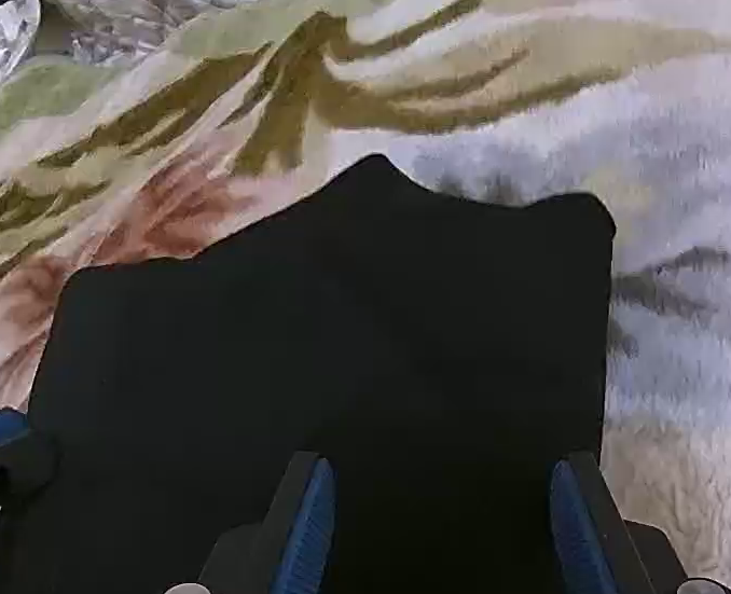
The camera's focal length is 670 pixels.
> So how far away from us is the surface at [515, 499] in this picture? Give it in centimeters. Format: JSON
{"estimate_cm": 14.1}
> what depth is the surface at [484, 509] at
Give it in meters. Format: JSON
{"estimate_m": 0.142}
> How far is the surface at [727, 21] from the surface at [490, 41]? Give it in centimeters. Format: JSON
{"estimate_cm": 10.6}
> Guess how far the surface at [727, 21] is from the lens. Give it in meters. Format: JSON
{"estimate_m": 0.220}
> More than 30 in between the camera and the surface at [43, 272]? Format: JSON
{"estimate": false}
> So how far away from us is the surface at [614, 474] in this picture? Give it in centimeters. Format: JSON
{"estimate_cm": 14.2}
